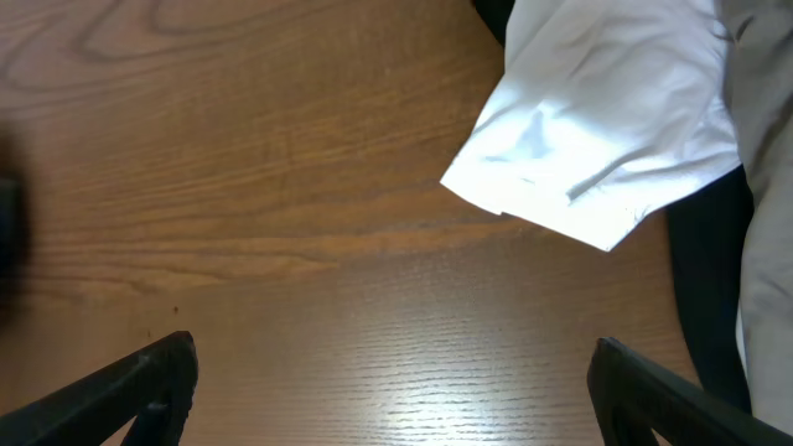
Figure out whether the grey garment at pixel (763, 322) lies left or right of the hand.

right

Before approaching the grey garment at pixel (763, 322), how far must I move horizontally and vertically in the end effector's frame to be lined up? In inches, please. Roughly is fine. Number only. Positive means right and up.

[7, -2]

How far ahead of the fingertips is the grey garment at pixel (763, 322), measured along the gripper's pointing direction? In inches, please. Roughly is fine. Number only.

3

